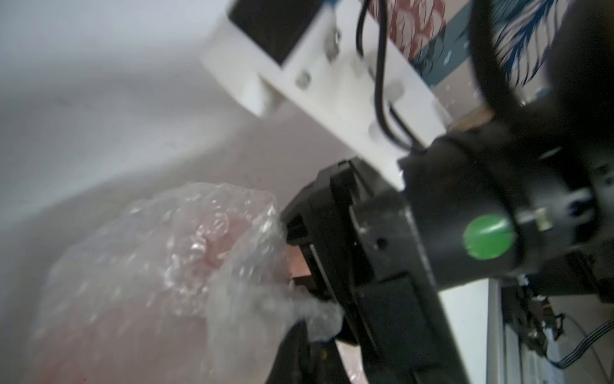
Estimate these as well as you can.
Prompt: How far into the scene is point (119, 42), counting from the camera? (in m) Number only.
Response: 0.157

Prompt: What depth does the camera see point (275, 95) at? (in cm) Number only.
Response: 7.5

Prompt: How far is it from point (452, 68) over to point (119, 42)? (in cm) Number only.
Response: 62.2

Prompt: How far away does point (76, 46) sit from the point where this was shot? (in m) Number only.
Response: 0.141

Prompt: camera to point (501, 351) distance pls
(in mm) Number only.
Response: 243

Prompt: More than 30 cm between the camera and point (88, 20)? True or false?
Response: False

